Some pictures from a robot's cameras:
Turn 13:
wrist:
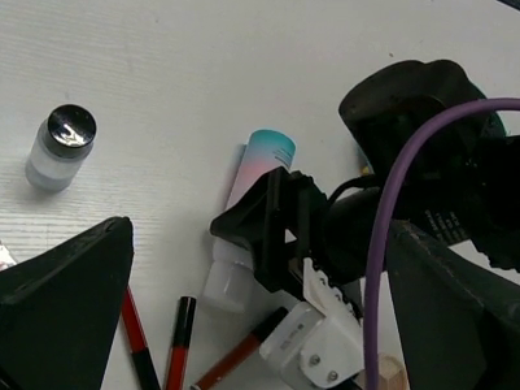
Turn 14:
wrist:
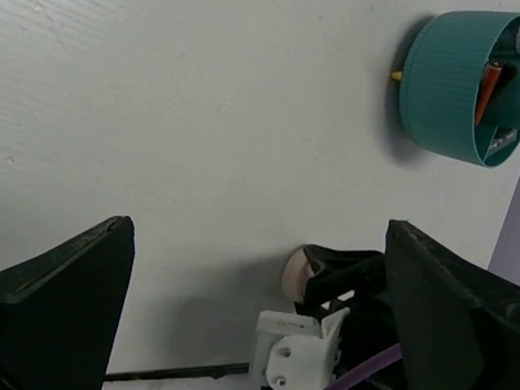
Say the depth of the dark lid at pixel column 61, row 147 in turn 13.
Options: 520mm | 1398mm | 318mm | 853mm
318mm

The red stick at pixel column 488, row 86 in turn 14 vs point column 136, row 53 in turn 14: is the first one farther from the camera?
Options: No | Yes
Yes

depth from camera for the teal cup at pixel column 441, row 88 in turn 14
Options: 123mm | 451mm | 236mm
451mm

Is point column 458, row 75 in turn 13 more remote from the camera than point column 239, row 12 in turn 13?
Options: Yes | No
No

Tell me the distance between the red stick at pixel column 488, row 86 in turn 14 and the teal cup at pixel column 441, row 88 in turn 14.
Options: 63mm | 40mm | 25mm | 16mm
40mm

